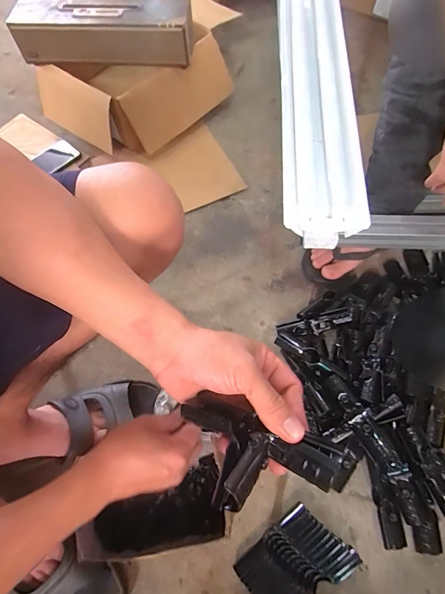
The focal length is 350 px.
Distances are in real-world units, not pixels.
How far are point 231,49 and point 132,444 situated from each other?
3.969 feet

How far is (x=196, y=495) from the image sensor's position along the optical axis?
550 millimetres

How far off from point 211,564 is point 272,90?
104.9cm

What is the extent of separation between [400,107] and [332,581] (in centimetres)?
71.4

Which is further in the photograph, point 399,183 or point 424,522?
point 399,183

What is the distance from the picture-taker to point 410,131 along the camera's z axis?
1.936 feet

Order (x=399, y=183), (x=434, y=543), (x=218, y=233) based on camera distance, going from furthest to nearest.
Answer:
(x=218, y=233)
(x=399, y=183)
(x=434, y=543)

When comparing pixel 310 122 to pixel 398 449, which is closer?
pixel 398 449

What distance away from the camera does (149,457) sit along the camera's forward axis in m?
0.361

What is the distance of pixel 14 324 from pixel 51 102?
778 mm

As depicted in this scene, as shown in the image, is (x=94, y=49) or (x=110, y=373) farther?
(x=94, y=49)

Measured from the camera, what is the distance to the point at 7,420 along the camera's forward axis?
1.548 feet

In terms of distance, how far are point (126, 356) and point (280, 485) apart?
1.156ft

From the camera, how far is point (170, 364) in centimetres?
30.2

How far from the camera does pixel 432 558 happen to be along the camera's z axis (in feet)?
1.724

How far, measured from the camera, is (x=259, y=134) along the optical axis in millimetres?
915

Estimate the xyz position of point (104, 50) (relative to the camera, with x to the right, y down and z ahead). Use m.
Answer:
(-0.267, -0.560, 0.803)

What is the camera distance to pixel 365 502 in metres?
0.556

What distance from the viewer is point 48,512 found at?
30.7 cm

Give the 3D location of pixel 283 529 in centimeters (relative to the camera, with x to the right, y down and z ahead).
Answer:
(8.9, 33.9, 51.6)

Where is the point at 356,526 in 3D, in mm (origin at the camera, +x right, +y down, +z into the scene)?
(206, 351, 542)

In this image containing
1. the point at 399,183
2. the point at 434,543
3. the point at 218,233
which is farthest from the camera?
the point at 218,233

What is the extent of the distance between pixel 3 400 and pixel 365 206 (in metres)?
0.567
